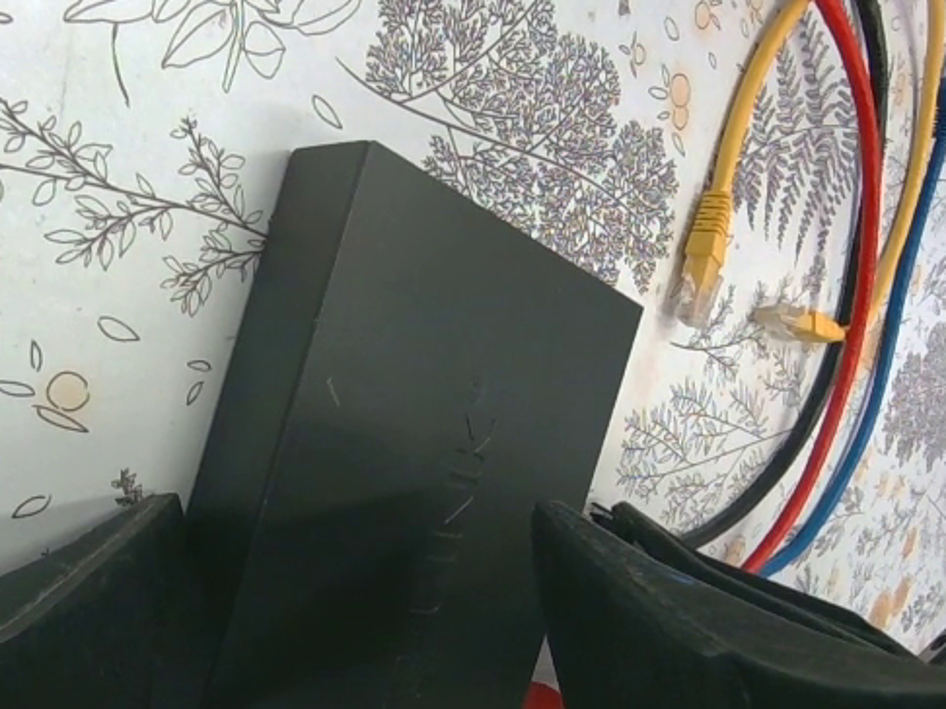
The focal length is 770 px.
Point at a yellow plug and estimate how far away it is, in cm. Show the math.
Pixel: (711, 226)
Opposite edges: (690, 324), (717, 191)
Apparent span = √((717 − 690)² + (324 − 191)²) = 136 px
Real span ≈ 4.4 cm
Distance from the camera = focal length × real span / apparent span = 770 × 4.4 / 136 = 24.9 cm
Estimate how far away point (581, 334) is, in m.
0.18
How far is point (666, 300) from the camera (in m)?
0.25
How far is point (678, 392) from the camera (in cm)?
26.8
